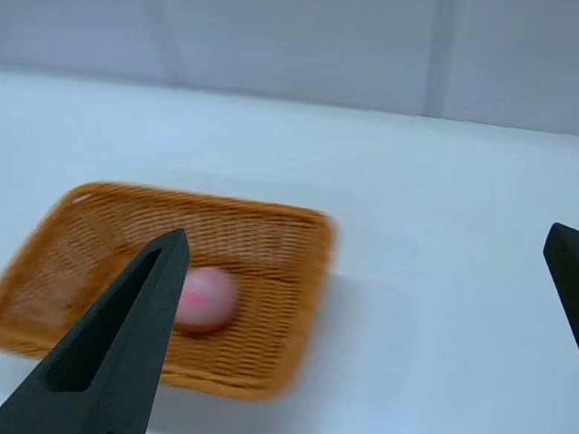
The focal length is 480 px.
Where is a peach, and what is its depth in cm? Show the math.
Location: (209, 297)
Opposite edges: (202, 332), (215, 268)
Size in pixels = √((215 - 202)² + (332 - 268)²) = 65 px
Physical size ≈ 6.4 cm
Depth = focal length · physical size / size in pixels = 480 · 6.4 / 65 = 47.3 cm
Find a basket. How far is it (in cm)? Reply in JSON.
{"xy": [91, 237], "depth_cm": 52.4}
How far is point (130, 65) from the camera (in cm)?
73.0
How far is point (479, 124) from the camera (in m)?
0.644
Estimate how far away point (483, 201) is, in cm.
56.2
